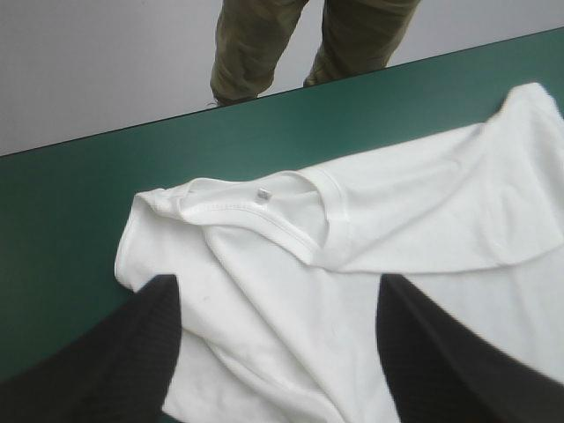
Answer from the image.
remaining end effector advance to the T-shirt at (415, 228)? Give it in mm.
304 mm
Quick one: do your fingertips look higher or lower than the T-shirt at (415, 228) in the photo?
lower
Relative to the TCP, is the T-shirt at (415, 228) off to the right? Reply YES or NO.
YES
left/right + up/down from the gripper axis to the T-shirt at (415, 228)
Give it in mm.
142 mm right, 125 mm down
